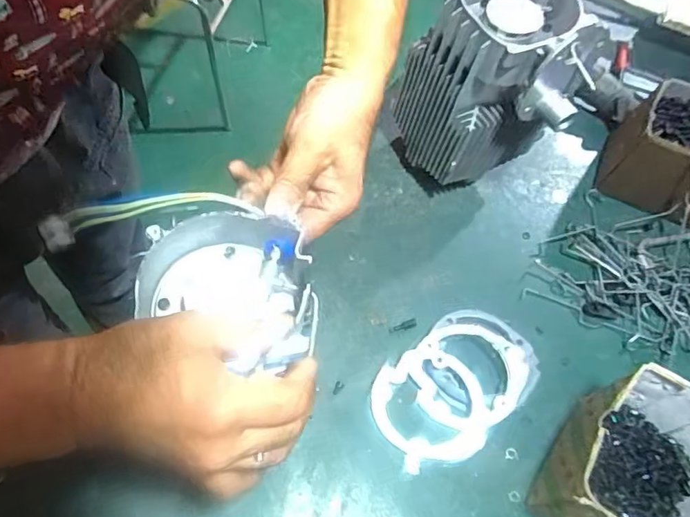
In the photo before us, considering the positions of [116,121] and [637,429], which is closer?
[637,429]

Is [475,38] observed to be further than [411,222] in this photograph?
No

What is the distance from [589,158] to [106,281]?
73.5 cm

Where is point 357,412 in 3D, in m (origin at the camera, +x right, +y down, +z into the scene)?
(0.010, 0.152, 0.505)

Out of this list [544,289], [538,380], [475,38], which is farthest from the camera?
[544,289]

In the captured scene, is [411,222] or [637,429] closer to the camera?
[637,429]

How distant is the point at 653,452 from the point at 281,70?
163.7cm

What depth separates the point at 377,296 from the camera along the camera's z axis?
1.893ft

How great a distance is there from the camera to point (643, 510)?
1.567ft

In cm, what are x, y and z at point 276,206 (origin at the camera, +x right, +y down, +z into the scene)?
(-5.1, -3.6, 37.9)

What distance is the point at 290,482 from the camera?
463mm

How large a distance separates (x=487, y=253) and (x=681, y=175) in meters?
0.216

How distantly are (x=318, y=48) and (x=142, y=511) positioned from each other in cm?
180.2

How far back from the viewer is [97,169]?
1.860 feet

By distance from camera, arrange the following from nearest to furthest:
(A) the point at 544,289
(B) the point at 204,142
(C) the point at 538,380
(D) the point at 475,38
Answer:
(D) the point at 475,38 → (C) the point at 538,380 → (A) the point at 544,289 → (B) the point at 204,142

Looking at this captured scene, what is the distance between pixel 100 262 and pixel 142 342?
63.9cm

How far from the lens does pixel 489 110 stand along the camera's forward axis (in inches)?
22.13

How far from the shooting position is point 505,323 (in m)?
0.578

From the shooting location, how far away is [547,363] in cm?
56.8

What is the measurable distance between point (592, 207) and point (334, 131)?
1.413 feet

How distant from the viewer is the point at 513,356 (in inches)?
21.18

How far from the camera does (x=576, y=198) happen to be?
0.693 meters

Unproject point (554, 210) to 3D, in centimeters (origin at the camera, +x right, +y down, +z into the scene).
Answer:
(24.6, -5.4, 67.7)
